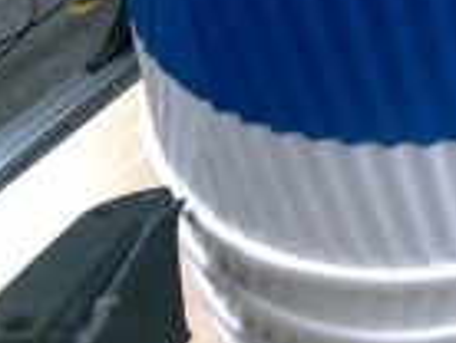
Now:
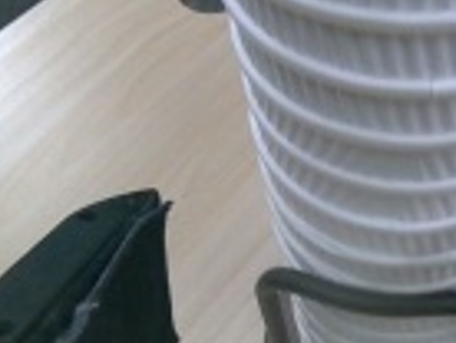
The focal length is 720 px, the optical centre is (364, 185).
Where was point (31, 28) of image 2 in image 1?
[32, 185]
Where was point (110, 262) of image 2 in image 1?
on the gripper
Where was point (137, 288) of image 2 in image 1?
on the gripper
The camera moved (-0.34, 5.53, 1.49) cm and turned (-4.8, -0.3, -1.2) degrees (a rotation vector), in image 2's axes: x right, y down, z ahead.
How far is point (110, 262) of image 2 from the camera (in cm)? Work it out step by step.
Same point in image 1: it moves with the camera, so can't triangulate
Depth ≈ 8.2 cm
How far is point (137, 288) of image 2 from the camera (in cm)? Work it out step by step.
Same point in image 1: it moves with the camera, so can't triangulate
Depth ≈ 8.7 cm
